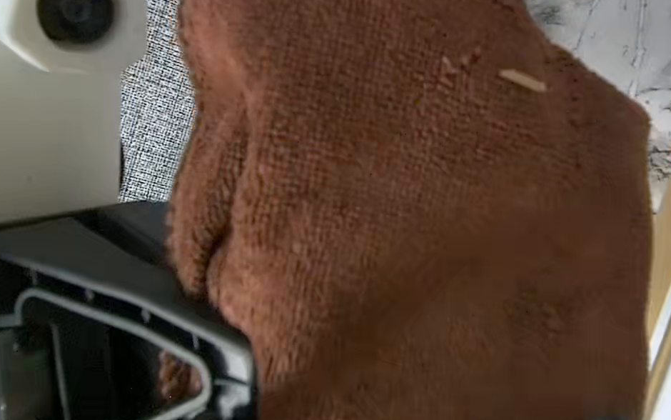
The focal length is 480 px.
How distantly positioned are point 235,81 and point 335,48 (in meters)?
0.020

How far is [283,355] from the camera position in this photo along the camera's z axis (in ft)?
0.283

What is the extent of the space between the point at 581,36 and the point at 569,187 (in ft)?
0.994

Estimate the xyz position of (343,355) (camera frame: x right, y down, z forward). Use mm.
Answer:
(2, 23, 87)

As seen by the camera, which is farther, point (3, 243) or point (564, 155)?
point (3, 243)

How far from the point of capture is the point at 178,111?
0.673 meters

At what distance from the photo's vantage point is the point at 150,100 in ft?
2.181

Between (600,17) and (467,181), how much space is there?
0.310 meters

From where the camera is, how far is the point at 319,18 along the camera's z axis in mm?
81

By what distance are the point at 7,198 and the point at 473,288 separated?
118 millimetres

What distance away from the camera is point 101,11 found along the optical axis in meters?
0.127

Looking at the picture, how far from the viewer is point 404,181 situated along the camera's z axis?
0.083 meters

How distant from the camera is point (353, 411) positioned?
8.6 cm

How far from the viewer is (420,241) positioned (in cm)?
8.4

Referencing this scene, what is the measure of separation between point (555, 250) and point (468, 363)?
2.6cm

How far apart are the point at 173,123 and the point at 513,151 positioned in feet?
2.137

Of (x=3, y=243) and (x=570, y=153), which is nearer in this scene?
(x=570, y=153)

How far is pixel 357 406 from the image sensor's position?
8.6cm

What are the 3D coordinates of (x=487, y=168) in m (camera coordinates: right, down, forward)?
(0.028, -0.007, 0.083)

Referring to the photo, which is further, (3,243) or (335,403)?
(3,243)

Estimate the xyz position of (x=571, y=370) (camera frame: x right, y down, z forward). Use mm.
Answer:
(46, 29, 89)
